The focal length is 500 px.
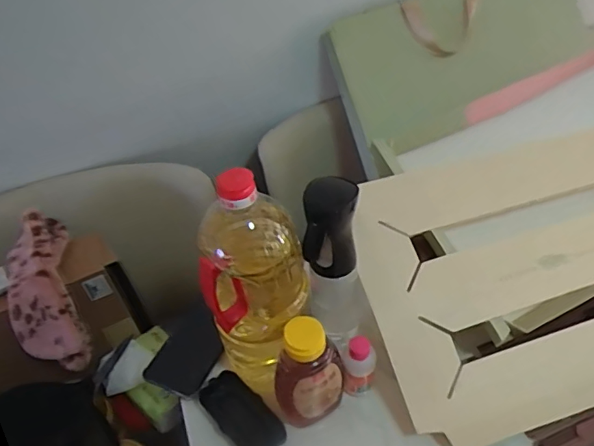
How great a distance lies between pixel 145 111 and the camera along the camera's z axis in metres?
0.718

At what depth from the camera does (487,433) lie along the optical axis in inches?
20.45

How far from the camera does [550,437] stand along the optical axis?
1.713ft

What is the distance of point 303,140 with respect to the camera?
81.1cm

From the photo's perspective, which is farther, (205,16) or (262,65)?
(262,65)

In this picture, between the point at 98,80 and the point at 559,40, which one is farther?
the point at 559,40

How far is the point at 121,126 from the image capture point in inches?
29.22

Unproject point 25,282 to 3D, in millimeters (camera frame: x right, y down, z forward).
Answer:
(-361, 79, 663)

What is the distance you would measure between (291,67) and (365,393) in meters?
0.476

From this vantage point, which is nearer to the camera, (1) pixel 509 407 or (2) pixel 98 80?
(1) pixel 509 407

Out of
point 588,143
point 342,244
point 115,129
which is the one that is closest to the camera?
point 342,244

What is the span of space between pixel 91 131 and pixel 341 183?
17.29 inches

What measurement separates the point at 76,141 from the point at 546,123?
692 mm

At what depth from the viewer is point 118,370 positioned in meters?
0.749

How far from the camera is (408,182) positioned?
610 mm

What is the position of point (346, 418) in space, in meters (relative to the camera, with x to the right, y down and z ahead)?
(0.056, 0.221, 0.564)

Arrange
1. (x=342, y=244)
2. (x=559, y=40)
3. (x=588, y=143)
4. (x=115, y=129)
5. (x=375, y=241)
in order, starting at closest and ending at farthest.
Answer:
1. (x=342, y=244)
2. (x=375, y=241)
3. (x=588, y=143)
4. (x=115, y=129)
5. (x=559, y=40)

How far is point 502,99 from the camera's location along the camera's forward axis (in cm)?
71.2

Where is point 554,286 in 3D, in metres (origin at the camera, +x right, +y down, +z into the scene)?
(0.288, 0.071, 0.558)

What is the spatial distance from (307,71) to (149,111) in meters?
0.251

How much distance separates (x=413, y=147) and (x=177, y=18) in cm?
35.9

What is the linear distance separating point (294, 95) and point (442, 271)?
0.413 metres

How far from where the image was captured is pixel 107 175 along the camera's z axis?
81.1 centimetres
